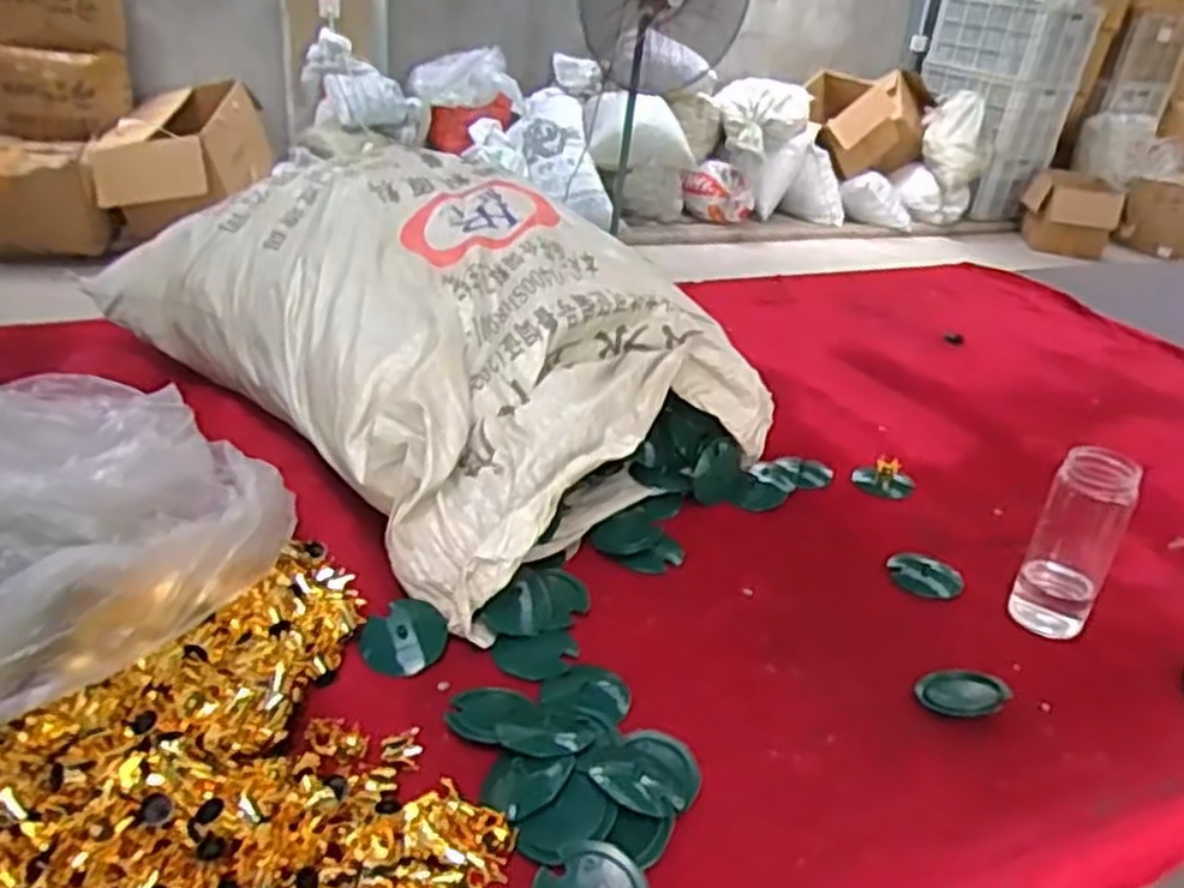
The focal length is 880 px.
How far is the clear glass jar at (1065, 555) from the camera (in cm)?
86.5
